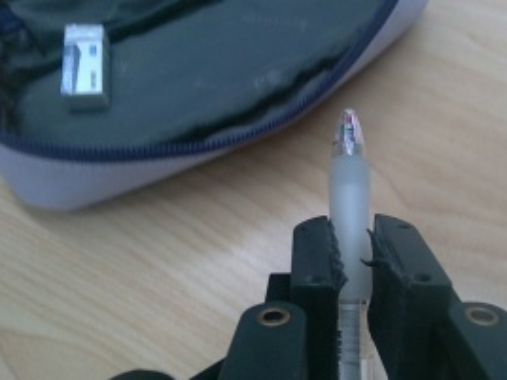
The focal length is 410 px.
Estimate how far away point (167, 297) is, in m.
0.149
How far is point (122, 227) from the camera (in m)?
0.166
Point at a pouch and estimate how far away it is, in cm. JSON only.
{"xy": [226, 65], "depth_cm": 19.9}
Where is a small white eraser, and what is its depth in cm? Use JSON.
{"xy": [86, 78], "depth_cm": 18.5}
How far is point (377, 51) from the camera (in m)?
0.176
